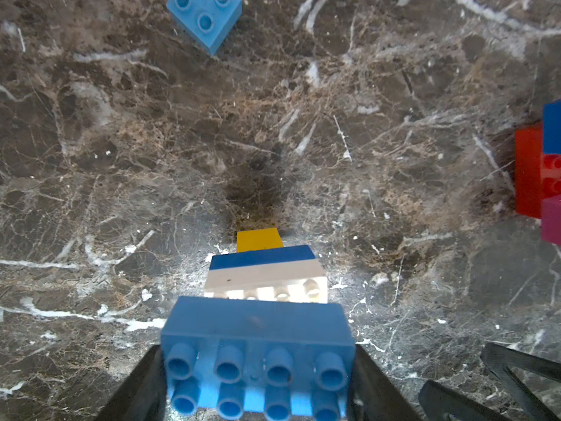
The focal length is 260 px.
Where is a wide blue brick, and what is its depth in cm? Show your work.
Pixel: (292, 253)
Edges: (210, 262), (312, 251)
Size in pixels = √((312 − 210)² + (262 − 251)²) = 103 px
True size ≈ 6.2 cm
Distance from the camera = focal length × true size ÷ size in pixels = 260 × 6.2 ÷ 103 = 15.7 cm
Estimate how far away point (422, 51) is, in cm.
17.9
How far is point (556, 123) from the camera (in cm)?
17.2
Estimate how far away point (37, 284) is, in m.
0.209
